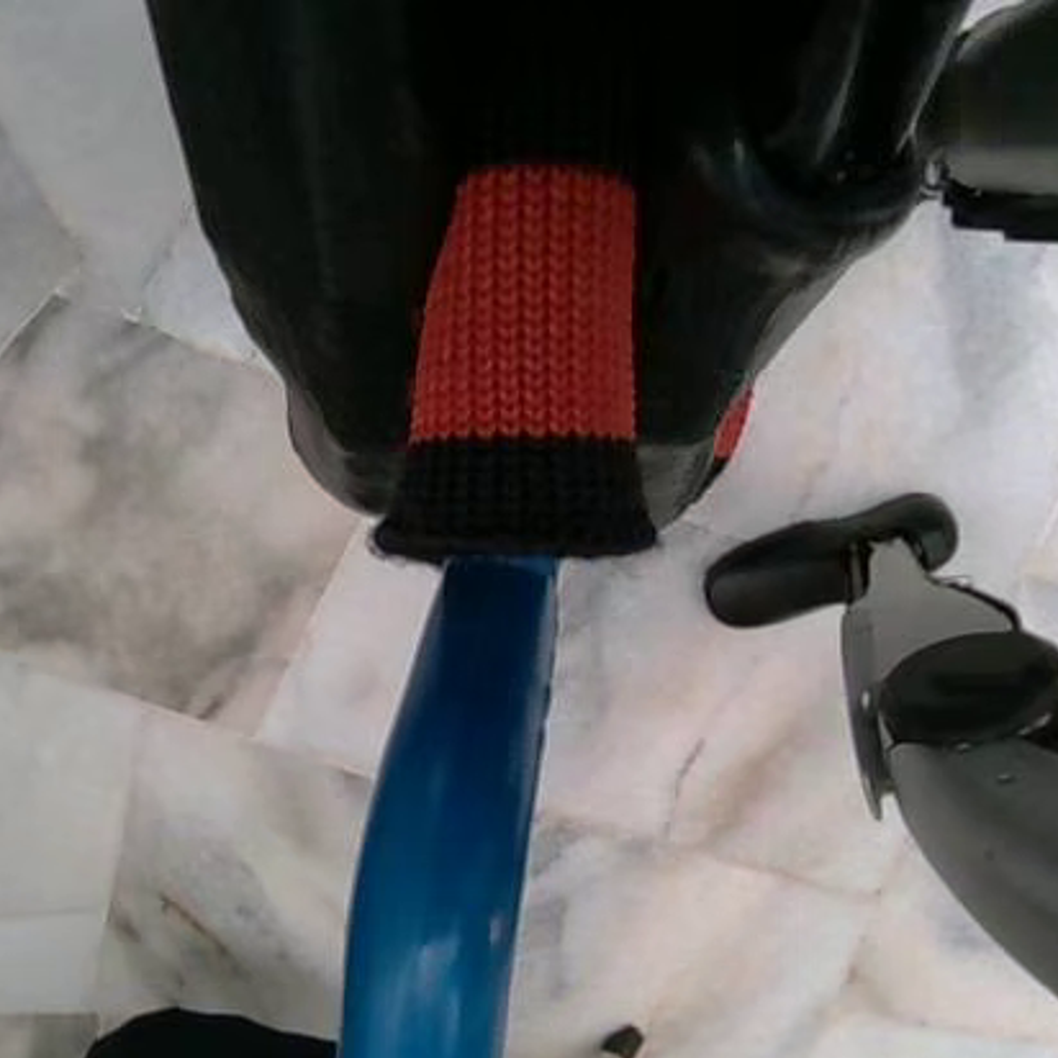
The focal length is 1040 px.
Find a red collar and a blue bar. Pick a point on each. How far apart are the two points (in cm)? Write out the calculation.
Red collar: pixel (525, 347), depth ~ 5.7 cm
Blue bar: pixel (430, 928), depth ~ 6.7 cm
Difference in the image plane ~ 3.5 cm
Depth difference = 6.7 - 5.7 = 1.0 cm
Total distance = sqrt(difference in the image plane**2 + depth difference**2) = sqrt(3.5**2 + 1.0**2) = 3.6 cm
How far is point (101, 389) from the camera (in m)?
0.78
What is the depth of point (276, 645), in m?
0.83
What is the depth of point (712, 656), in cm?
80.6
